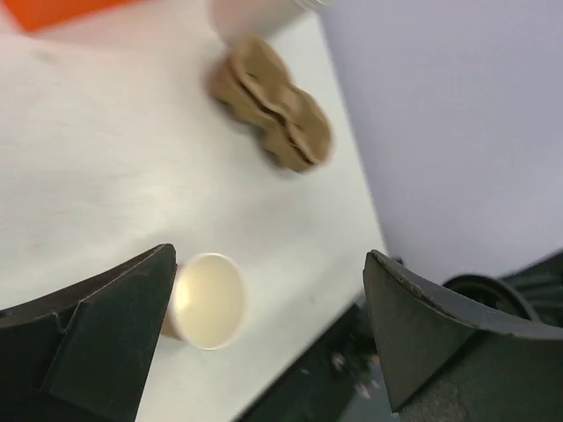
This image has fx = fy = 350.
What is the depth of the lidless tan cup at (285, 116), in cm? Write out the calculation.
True span ≈ 20.6 cm
Opposite edges: (227, 56), (327, 160)
Span in the image = √((327 − 227)² + (160 − 56)²) = 144 px
Depth = focal length × true span / span in the image = 350 × 20.6 / 144 = 50.1 cm
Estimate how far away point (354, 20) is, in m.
0.803
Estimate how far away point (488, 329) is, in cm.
6.5
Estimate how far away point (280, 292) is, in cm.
52.4
